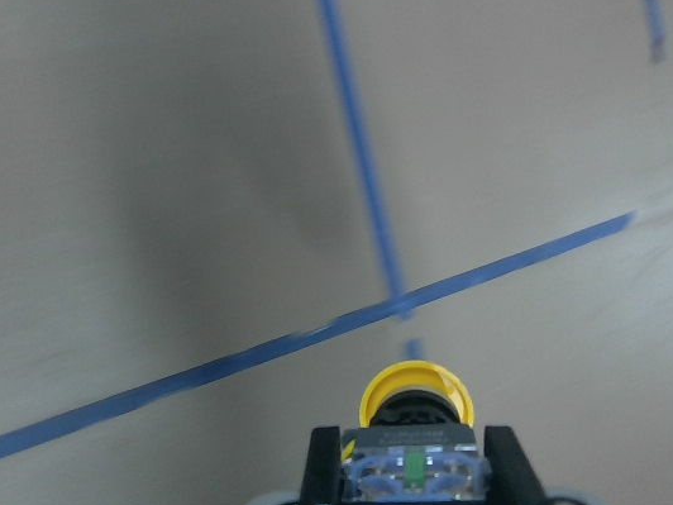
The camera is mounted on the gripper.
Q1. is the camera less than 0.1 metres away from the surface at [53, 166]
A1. no

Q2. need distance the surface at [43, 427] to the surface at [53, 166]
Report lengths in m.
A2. 0.12

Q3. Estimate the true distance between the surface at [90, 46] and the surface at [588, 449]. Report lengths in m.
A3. 0.34

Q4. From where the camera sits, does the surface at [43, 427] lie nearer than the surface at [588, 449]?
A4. yes

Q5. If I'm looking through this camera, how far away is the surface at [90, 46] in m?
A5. 0.28

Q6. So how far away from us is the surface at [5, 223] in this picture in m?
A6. 0.28

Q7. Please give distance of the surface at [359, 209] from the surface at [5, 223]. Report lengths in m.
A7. 0.16

